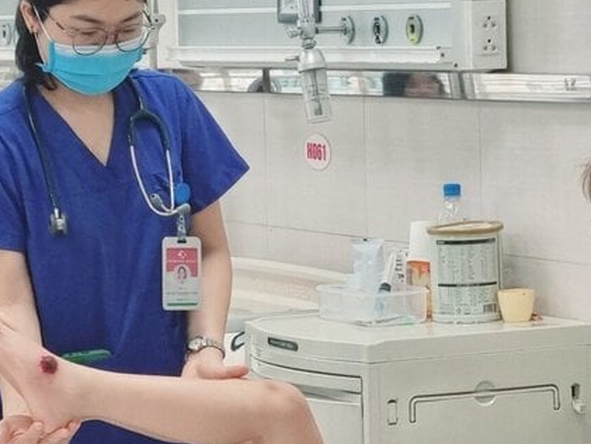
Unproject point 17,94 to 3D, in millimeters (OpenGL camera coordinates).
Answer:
(-441, 202, -2605)

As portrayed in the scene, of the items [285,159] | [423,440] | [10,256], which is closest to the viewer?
[10,256]

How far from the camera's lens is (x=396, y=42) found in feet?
13.3

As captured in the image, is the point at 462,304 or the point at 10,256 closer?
the point at 10,256

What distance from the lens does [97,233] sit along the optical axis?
100 inches

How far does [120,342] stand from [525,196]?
1.65m

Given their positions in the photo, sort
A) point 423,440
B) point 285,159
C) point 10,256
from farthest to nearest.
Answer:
point 285,159
point 423,440
point 10,256

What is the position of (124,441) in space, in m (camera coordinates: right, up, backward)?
(-0.27, -0.35, -2.59)

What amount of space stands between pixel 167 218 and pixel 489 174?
1611 millimetres

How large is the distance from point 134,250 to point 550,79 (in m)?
1.56

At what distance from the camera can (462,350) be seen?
12.3 feet

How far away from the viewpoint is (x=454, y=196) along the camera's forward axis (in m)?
4.07

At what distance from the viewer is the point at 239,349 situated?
14.2ft

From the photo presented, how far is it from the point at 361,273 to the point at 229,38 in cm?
94

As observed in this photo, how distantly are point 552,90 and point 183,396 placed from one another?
167 cm

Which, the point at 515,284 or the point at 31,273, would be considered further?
the point at 515,284

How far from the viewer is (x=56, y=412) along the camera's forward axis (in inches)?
94.1

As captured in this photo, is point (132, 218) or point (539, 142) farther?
point (539, 142)

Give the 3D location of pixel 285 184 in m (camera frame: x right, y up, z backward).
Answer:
(-0.03, 0.11, -4.76)

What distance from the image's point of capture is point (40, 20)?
100 inches

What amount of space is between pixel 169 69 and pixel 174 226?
2.59 m

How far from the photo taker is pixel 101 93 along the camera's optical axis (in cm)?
262

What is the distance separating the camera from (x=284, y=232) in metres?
4.79
